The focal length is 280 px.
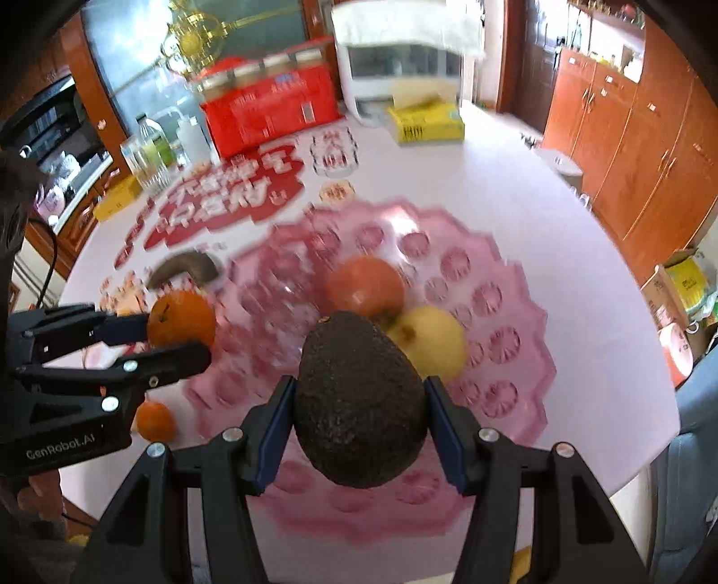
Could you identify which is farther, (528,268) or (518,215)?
(518,215)

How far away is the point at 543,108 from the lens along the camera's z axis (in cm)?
167.7

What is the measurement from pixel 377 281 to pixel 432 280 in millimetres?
64

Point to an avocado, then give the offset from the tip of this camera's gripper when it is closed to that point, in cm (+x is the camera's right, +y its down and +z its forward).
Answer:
(361, 401), offset (0.0, -0.4, -3.7)

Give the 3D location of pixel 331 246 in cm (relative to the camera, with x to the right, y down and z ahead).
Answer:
(-2.7, -6.0, 25.8)

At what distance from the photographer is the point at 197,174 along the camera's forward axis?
48.9cm

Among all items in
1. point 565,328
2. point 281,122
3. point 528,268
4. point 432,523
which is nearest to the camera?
point 432,523

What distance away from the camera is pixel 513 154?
15.86 inches

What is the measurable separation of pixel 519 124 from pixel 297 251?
3.141m

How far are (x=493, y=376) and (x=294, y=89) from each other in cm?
60.1

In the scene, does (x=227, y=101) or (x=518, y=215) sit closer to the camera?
(x=518, y=215)

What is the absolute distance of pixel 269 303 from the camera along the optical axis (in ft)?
0.799

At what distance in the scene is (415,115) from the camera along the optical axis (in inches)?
15.54

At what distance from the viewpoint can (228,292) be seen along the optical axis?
21.8cm

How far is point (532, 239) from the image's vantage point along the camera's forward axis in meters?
0.294

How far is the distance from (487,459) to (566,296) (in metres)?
0.277

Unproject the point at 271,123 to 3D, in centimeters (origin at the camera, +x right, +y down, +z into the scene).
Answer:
(-18.6, -39.3, 46.1)

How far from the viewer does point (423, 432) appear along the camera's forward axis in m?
0.096
